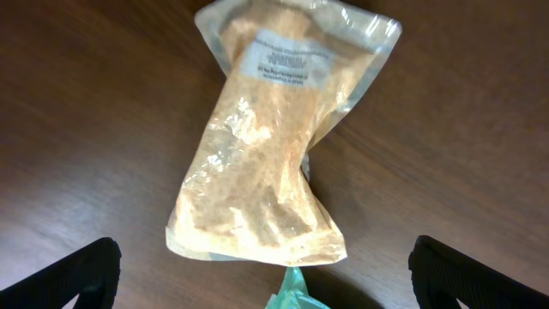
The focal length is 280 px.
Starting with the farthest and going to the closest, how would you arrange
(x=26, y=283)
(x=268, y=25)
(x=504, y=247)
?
(x=504, y=247)
(x=268, y=25)
(x=26, y=283)

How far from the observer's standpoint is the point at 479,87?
0.709 ft

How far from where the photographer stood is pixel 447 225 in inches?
9.35

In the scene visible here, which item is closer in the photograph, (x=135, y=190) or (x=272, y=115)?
(x=272, y=115)

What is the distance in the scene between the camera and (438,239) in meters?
0.240

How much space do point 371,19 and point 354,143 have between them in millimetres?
92

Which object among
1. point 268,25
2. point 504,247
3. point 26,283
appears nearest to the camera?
point 26,283

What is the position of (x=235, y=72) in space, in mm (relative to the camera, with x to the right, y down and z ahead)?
(-27, -57, 193)

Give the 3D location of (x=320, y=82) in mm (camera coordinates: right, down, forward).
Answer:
(32, -51, 195)

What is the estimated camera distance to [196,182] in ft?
0.689

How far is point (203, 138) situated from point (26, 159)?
16.9cm

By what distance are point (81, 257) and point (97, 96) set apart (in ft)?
0.638

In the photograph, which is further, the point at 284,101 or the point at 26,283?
the point at 284,101

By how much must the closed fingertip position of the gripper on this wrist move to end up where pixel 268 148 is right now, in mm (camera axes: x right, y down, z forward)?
(-4, -39, 116)

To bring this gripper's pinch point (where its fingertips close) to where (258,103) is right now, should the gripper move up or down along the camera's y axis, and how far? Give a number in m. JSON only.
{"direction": "up", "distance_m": 0.071}

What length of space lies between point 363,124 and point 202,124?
0.428 ft

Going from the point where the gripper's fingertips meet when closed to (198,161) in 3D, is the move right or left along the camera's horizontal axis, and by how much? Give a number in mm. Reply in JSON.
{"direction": "left", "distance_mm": 56}

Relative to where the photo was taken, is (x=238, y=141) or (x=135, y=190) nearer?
(x=238, y=141)

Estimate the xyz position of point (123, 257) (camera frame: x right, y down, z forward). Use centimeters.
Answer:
(-14.0, 9.4, 25.4)

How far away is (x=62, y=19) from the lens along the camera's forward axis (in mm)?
219

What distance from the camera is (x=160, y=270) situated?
0.836ft

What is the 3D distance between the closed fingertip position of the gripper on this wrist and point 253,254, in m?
0.129

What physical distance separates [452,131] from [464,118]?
1.3 centimetres

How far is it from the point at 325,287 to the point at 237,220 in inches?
4.36

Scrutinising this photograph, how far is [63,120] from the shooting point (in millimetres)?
233

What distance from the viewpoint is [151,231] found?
0.248 m

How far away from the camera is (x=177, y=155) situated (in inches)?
9.25
